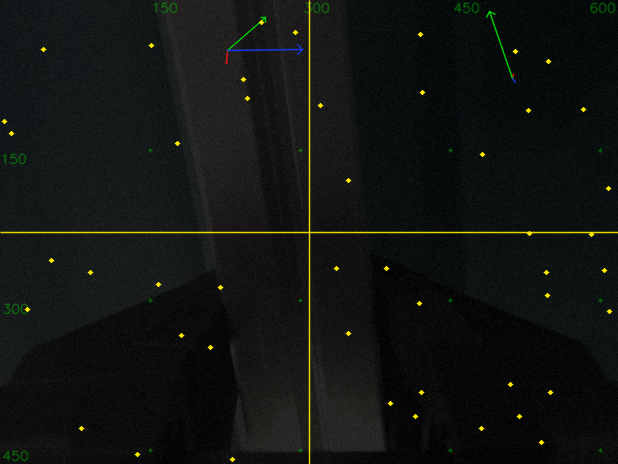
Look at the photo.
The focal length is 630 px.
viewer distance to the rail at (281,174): 0.11 meters
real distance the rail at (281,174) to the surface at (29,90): 0.12 meters
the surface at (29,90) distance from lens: 0.19 meters
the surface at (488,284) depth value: 0.21 meters
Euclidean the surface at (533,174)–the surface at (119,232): 0.13 meters
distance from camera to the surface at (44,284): 0.21 meters
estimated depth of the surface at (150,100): 0.19 meters
